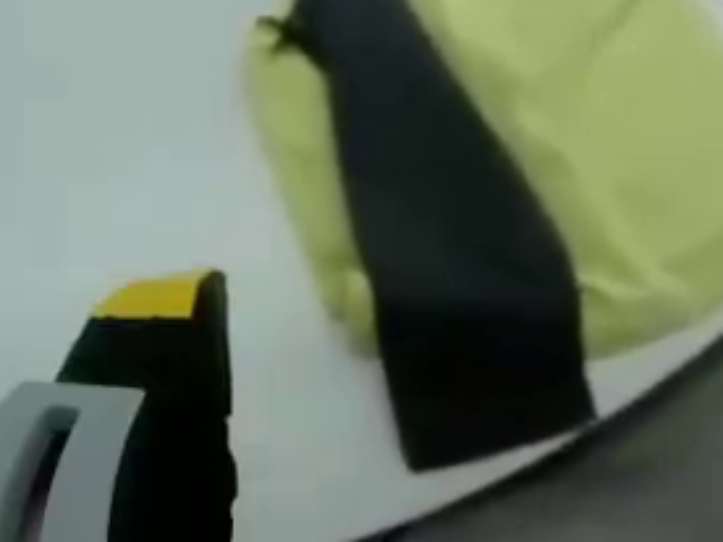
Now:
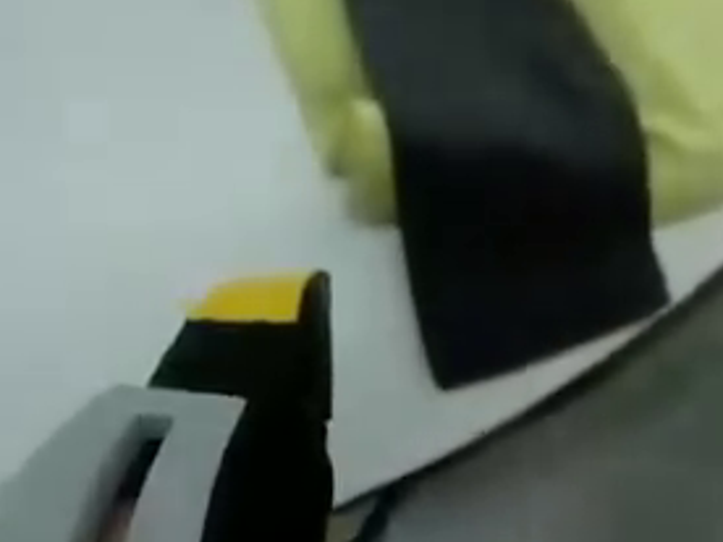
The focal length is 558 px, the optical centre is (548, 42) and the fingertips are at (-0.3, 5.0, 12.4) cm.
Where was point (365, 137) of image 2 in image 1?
[356, 296]
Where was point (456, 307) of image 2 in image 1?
[426, 416]
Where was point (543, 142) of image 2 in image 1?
[495, 304]
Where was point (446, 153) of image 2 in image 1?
[416, 311]
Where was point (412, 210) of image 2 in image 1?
[391, 350]
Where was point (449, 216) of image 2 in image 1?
[421, 354]
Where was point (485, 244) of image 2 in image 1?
[447, 374]
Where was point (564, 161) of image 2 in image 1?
[511, 317]
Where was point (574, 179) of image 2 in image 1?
[519, 330]
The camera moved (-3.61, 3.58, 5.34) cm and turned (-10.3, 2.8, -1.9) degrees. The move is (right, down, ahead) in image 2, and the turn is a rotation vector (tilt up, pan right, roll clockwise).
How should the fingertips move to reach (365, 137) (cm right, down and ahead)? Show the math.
Same point in image 1: (356, 296)
Lens distortion: too large to triangulate
Depth by eye ≈ 15.3 cm
Right of the camera ≈ -5.3 cm
Down from the camera ≈ 2.7 cm
Offset = (right, down, depth) - fingertips = (-5.3, 2.7, 15.3) - (-0.3, 5.0, 12.4) = (-5.0, -2.3, 2.9) cm
Is that point where the fingertips would close? no
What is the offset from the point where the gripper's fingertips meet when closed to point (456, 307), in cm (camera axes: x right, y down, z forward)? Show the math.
Same point in image 1: (426, 416)
Lens distortion: too large to triangulate
Depth by eye ≈ 15.1 cm
Right of the camera ≈ -2.7 cm
Down from the camera ≈ 7.9 cm
Offset = (right, down, depth) - fingertips = (-2.7, 7.9, 15.1) - (-0.3, 5.0, 12.4) = (-2.4, 2.9, 2.7) cm
Is that point where the fingertips would close? no
